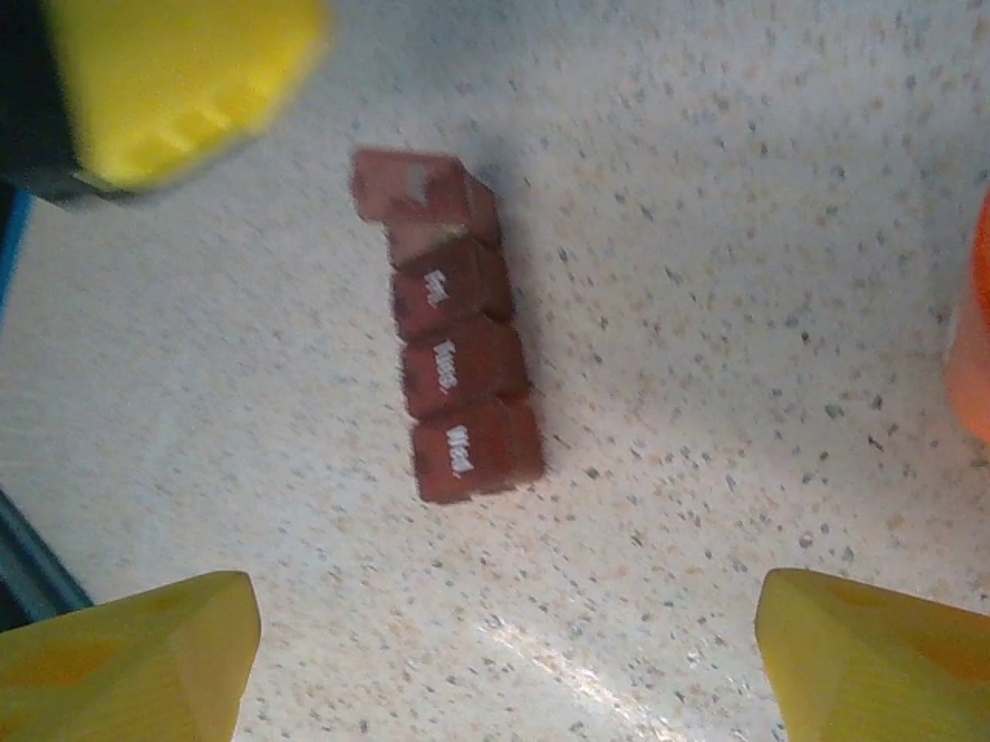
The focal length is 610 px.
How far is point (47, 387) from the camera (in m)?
0.44
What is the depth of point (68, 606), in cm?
37.9
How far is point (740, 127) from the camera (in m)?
0.18
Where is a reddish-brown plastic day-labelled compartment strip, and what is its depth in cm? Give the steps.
Pixel: (483, 447)
Endpoints: (414, 463), (539, 433)
Apparent size = sqrt((539 - 414)**2 + (463 - 433)**2) = 129 px
Physical size ~ 4.3 cm
Depth = focal length * physical size / apparent size = 610 * 4.3 / 129 = 20.3 cm
